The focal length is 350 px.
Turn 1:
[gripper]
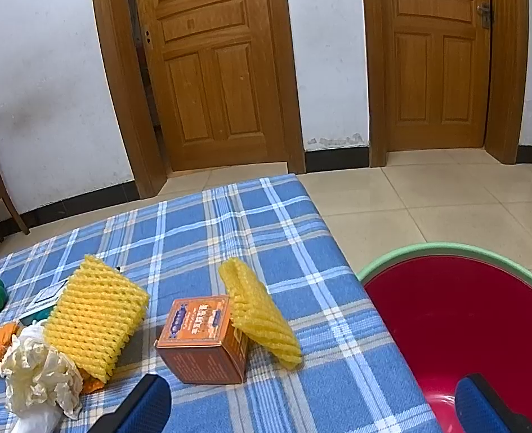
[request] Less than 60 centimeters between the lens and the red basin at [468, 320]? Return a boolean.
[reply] true
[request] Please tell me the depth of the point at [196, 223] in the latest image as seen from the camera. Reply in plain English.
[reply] Looking through the camera, the point at [196, 223] in the latest image is about 42.7 centimeters away.
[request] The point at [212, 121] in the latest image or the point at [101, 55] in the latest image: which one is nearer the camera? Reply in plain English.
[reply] Of the point at [212, 121] in the latest image and the point at [101, 55] in the latest image, the one in front from the camera's view is the point at [101, 55] in the latest image.
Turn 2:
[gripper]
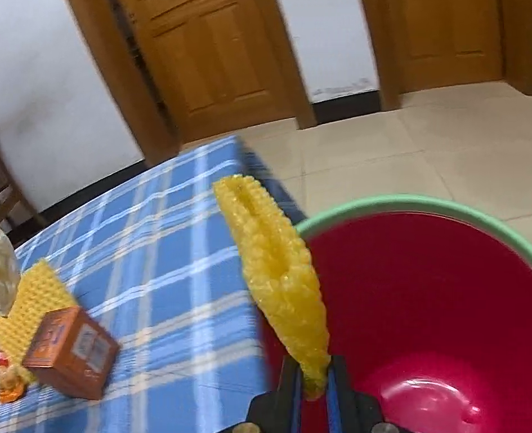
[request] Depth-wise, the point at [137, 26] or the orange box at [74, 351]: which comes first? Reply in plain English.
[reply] Weighing the point at [137, 26] against the orange box at [74, 351] for camera distance, the nearer is the orange box at [74, 351].
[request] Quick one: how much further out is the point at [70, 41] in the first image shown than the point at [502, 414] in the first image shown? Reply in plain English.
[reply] Along the optical axis, the point at [70, 41] in the first image shown is offset behind the point at [502, 414] in the first image shown by 145.6 centimeters.
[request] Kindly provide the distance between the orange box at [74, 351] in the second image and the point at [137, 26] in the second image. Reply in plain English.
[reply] distance from the orange box at [74, 351] in the second image to the point at [137, 26] in the second image is roughly 213.3 centimeters
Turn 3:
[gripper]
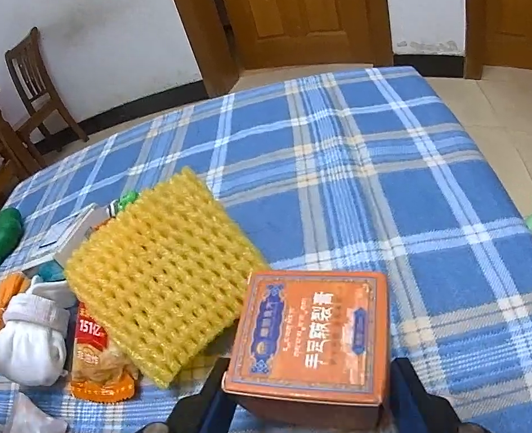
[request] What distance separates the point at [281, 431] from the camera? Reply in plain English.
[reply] From the lens, the point at [281, 431] is about 11.7 centimeters away.
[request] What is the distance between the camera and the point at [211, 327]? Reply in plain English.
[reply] The z-distance from the camera to the point at [211, 327] is 14.3 centimeters.
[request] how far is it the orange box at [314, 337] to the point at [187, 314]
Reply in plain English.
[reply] The orange box at [314, 337] and the point at [187, 314] sit about 6.5 centimeters from each other.
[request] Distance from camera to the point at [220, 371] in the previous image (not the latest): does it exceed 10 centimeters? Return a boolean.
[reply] true
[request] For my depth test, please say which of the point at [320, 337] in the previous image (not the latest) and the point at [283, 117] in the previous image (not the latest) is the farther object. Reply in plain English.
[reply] Of the point at [320, 337] in the previous image (not the latest) and the point at [283, 117] in the previous image (not the latest), the more remote from the camera is the point at [283, 117] in the previous image (not the latest).
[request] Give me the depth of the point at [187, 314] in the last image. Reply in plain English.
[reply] Relative to the camera, the point at [187, 314] in the last image sits at a depth of 14.2 centimeters.
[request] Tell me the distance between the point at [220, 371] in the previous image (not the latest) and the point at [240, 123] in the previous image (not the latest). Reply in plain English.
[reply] As the crow flies, the point at [220, 371] in the previous image (not the latest) to the point at [240, 123] in the previous image (not the latest) is 201.7 centimeters.
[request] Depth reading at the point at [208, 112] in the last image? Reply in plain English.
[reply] The point at [208, 112] in the last image has a depth from the camera of 34.9 centimeters.
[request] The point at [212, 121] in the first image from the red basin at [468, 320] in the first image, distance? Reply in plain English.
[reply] Measured in 3D, the distance from the point at [212, 121] in the first image to the red basin at [468, 320] in the first image is 193.8 centimeters.
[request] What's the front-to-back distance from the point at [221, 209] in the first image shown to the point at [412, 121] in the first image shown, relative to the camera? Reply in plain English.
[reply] The point at [412, 121] in the first image shown is farther from the camera than the point at [221, 209] in the first image shown by 150.1 centimeters.
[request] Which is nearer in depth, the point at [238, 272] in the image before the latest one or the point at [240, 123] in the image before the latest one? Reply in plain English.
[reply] Between the point at [238, 272] in the image before the latest one and the point at [240, 123] in the image before the latest one, the lens is nearest to the point at [238, 272] in the image before the latest one.
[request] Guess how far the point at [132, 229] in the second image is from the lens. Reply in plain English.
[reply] The point at [132, 229] in the second image has a depth from the camera of 34.0 centimeters.
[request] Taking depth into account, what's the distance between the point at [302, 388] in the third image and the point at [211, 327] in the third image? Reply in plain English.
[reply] The point at [302, 388] in the third image and the point at [211, 327] in the third image are 6.3 centimeters apart.
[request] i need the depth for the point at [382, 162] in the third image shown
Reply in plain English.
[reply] The estimated depth of the point at [382, 162] in the third image shown from the camera is 21.6 centimeters.
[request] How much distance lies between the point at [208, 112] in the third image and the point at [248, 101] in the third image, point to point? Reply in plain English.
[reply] The point at [208, 112] in the third image and the point at [248, 101] in the third image sit about 4.3 centimeters from each other.
